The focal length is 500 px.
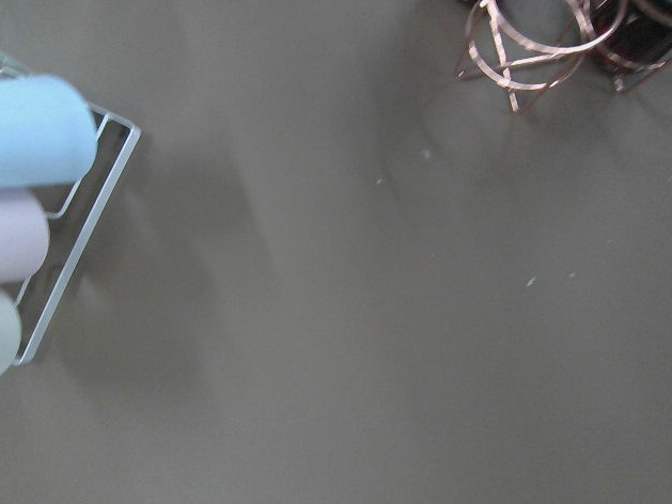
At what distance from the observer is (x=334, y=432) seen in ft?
1.301

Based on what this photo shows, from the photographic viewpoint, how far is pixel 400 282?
0.401 metres

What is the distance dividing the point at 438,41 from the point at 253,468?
1.242 feet

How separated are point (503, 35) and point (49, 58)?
1.252 ft

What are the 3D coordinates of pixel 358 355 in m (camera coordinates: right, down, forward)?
(0.018, 0.083, 0.399)

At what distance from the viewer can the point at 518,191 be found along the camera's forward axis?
1.313 ft

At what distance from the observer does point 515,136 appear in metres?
0.403

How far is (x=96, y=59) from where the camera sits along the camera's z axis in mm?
421

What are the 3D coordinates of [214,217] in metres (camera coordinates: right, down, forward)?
(-0.100, -0.029, 0.409)

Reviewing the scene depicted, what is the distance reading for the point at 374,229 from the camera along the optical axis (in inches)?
15.88

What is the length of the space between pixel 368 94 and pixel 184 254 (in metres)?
0.200

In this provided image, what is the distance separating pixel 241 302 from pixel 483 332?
19.6 centimetres

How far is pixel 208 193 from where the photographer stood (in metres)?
0.411

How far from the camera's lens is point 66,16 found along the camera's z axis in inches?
16.72

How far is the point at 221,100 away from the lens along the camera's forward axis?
16.31 inches

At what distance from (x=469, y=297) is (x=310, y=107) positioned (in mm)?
202

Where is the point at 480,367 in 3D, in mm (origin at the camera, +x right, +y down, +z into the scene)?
(115, 92, 395)

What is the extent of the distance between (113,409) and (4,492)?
116mm
